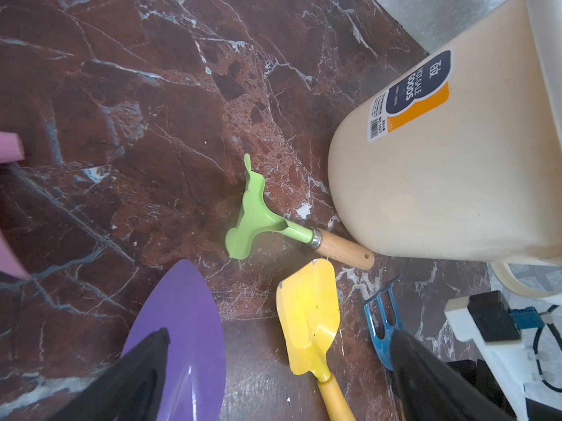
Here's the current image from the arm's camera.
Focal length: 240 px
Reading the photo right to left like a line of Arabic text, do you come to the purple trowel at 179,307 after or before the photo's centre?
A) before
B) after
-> B)
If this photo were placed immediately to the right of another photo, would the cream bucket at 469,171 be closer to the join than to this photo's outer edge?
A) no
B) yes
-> A)
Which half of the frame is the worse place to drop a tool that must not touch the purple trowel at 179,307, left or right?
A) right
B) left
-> B)
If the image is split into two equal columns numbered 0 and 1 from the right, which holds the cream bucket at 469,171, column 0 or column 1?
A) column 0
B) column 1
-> A)
